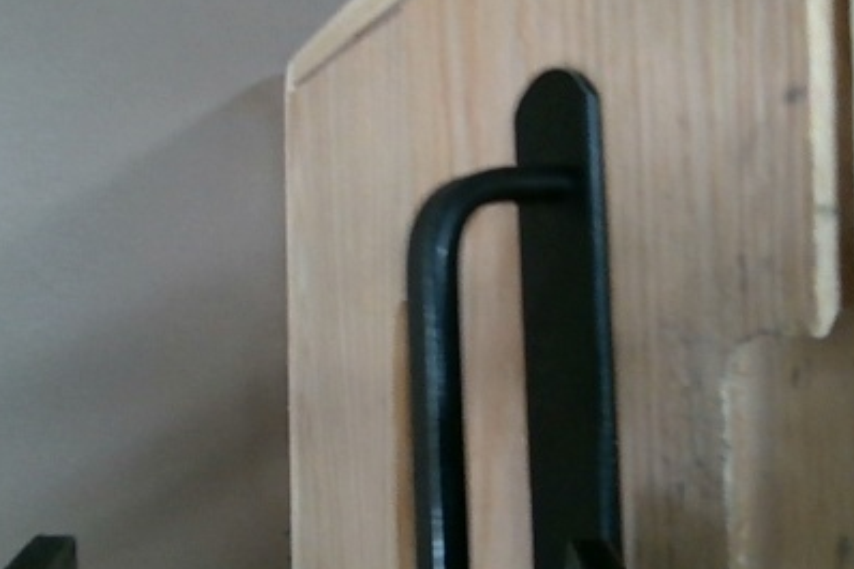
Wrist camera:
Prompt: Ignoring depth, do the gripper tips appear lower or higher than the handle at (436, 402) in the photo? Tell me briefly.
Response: In the photo, the gripper tips appear lower than the handle at (436, 402).

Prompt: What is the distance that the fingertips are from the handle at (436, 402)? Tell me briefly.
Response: 0.033m away.

